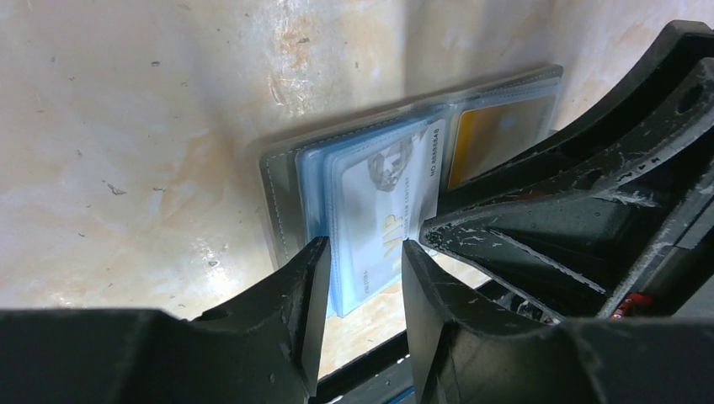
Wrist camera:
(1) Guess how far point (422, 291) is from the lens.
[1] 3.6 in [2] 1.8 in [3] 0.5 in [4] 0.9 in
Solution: [1]
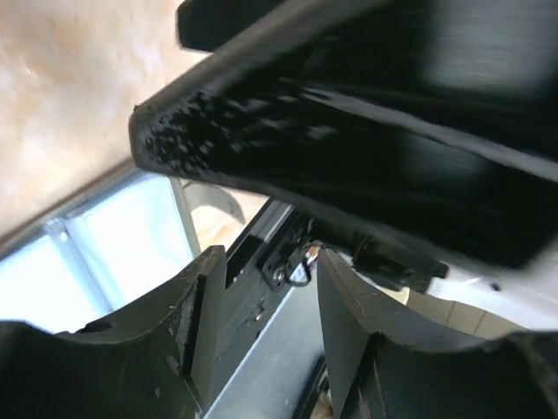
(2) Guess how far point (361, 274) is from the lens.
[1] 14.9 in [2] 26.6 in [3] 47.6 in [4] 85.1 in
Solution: [1]
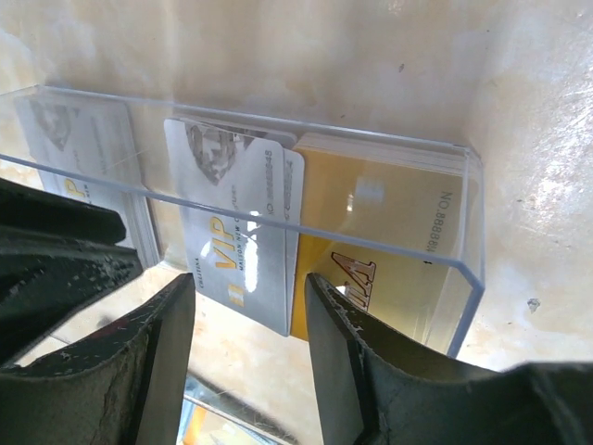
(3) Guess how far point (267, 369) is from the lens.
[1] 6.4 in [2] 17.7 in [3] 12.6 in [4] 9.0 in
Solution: [4]
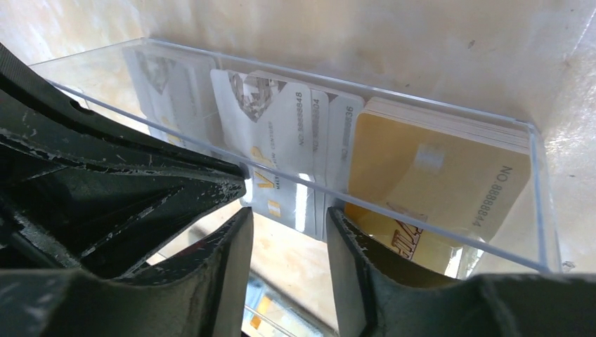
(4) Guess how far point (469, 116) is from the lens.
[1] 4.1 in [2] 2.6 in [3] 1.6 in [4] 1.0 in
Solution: [1]
